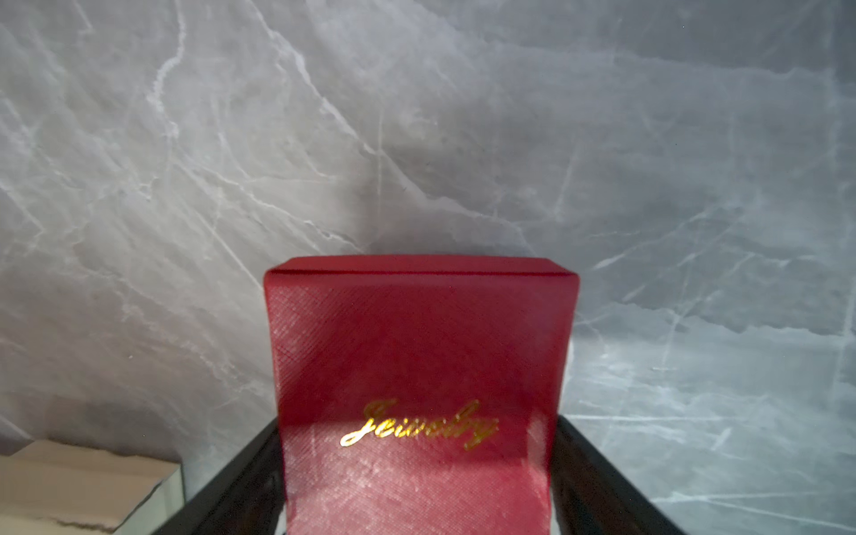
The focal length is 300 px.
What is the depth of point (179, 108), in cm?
11.9
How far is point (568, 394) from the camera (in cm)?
12.5
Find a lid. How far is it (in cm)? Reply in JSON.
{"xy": [417, 360], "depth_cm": 7.9}
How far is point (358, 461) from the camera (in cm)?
8.4
